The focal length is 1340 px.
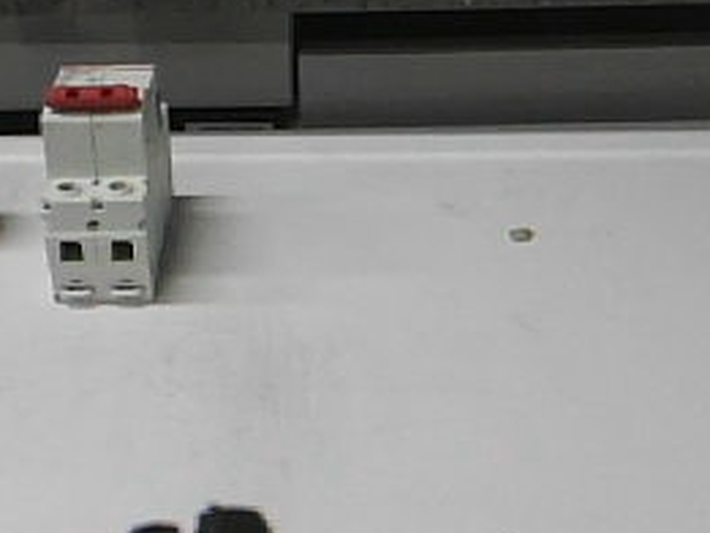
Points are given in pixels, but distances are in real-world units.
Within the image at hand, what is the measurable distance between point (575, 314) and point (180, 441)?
0.143 meters

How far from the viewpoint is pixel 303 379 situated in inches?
16.78

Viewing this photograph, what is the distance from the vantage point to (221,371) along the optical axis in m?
0.430

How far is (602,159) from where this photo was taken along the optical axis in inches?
21.82

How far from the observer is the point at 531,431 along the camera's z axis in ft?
1.330

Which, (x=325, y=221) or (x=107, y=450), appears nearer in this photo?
(x=107, y=450)

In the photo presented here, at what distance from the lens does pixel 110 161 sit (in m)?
0.448

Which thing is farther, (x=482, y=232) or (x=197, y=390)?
(x=482, y=232)

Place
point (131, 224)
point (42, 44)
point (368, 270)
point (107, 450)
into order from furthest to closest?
point (42, 44)
point (368, 270)
point (131, 224)
point (107, 450)

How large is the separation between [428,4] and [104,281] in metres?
0.173

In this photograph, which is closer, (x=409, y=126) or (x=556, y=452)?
(x=556, y=452)

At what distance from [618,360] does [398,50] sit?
188 mm

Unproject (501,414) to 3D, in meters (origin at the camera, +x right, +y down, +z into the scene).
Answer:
(0.044, 0.045, 0.413)

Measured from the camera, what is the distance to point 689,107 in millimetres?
579

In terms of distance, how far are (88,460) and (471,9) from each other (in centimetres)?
27.2

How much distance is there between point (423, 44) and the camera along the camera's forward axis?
1.869ft

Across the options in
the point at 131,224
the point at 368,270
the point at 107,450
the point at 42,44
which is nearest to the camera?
the point at 107,450

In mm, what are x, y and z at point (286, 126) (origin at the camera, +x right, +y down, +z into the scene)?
(-30, -61, 585)

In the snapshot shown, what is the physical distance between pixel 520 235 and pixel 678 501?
0.145 metres

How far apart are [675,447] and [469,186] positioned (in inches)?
6.47

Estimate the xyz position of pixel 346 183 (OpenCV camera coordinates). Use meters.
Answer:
(-0.003, -0.033, 0.537)

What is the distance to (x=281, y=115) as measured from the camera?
0.582 metres

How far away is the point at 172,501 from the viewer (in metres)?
0.377
